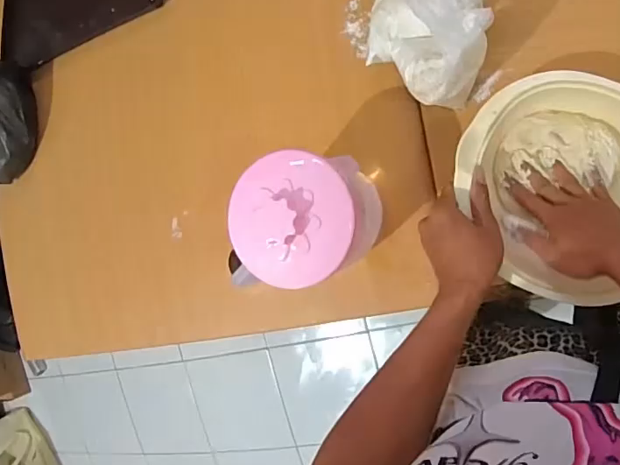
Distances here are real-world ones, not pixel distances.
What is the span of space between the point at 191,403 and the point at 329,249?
1.274m

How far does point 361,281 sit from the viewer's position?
1.961 feet

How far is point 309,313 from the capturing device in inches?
24.55

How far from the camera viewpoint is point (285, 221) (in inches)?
17.58

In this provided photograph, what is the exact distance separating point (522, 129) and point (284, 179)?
0.248 metres

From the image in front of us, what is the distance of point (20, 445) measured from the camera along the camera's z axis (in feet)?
5.815

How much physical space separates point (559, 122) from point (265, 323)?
407 millimetres

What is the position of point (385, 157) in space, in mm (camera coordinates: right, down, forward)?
(82, -82, 587)

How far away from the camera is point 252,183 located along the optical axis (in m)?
0.478

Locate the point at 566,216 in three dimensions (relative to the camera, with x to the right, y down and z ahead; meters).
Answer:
(0.236, -0.015, 0.458)

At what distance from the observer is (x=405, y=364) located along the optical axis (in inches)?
16.37

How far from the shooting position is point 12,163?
76.2cm

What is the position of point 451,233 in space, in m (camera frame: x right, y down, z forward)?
(0.126, 0.001, 0.470)

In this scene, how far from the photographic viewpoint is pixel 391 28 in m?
0.529

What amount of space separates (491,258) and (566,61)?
0.239m

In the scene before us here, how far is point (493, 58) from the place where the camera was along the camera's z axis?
1.774ft

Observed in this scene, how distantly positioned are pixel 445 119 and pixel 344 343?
3.166ft
